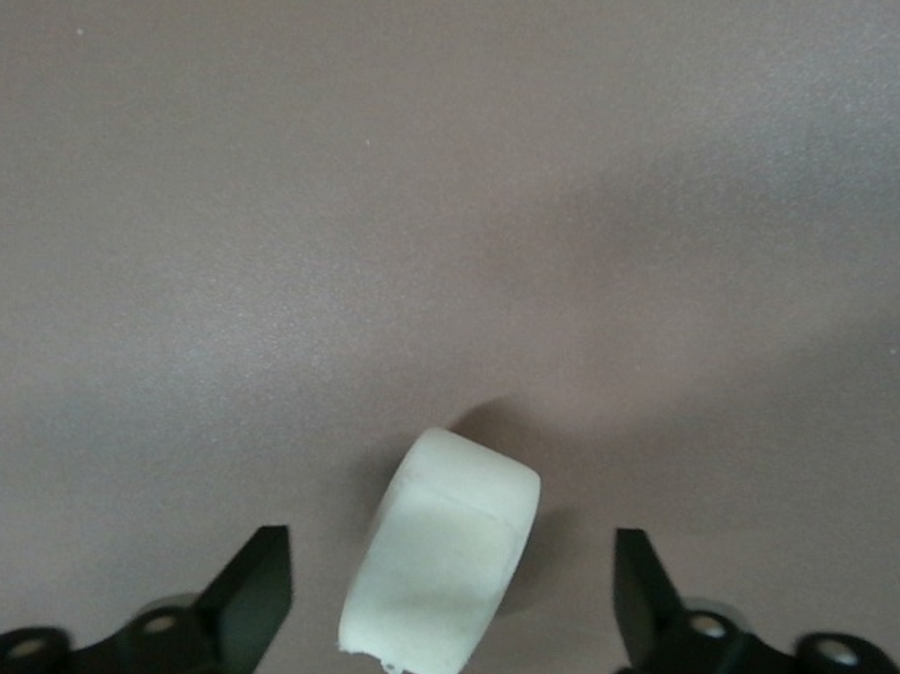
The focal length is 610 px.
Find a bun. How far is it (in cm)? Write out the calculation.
Pixel: (446, 573)
Edge pixels: (387, 673), (487, 448)
Size in pixels = sqrt((487 - 387)**2 + (673 - 448)**2) = 246 px
Physical size ~ 6.2 cm
Depth = focal length * physical size / size in pixels = 610 * 6.2 / 246 = 15.4 cm
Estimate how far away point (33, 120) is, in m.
0.18
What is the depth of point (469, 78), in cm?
16.8
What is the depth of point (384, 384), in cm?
18.0
